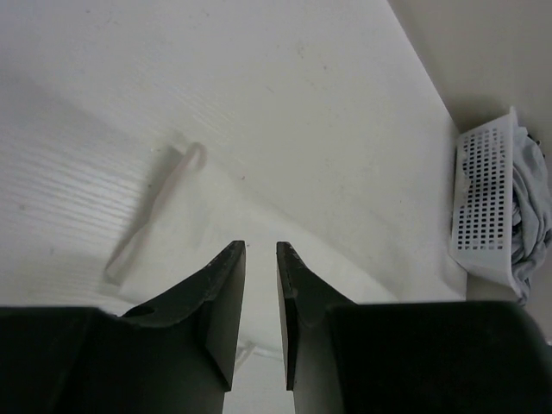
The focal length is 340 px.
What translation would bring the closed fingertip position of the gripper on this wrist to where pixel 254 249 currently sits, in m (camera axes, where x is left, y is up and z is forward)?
(0.008, -0.014, 0.123)

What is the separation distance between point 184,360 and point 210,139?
20.1cm

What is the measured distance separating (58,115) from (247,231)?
148 mm

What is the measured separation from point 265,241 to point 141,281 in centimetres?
11.0

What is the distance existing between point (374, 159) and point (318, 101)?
13.2 centimetres

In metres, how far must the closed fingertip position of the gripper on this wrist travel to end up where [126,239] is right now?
0.093

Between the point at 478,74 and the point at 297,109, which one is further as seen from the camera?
the point at 478,74

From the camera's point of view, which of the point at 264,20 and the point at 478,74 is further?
the point at 478,74

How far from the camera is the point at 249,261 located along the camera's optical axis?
0.269m

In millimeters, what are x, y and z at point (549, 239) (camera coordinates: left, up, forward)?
(-587, -58, 696)

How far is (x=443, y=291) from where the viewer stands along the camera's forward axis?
632 millimetres

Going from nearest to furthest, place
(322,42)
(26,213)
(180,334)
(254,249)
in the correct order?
(180,334)
(26,213)
(254,249)
(322,42)

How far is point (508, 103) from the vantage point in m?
0.659

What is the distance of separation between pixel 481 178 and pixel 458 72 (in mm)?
206

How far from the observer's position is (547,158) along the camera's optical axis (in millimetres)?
782

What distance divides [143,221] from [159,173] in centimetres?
3.2

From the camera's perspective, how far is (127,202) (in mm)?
198

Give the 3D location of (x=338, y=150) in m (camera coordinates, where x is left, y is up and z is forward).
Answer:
(-0.076, 0.067, 0.370)

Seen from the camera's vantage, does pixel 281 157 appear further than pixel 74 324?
Yes

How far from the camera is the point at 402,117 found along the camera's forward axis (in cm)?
50.8

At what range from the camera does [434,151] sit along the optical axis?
61.1 centimetres

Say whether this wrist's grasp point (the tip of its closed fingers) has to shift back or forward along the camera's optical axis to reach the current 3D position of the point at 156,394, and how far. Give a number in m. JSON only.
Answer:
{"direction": "back", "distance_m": 0.093}

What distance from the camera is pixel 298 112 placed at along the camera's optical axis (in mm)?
320

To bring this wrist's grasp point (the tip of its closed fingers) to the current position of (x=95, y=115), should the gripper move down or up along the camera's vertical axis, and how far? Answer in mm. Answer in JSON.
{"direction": "up", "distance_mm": 71}

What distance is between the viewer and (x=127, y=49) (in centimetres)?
20.0

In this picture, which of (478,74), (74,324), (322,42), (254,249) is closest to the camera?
(74,324)

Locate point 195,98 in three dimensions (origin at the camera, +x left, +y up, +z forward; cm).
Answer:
(5.2, 7.9, 23.5)
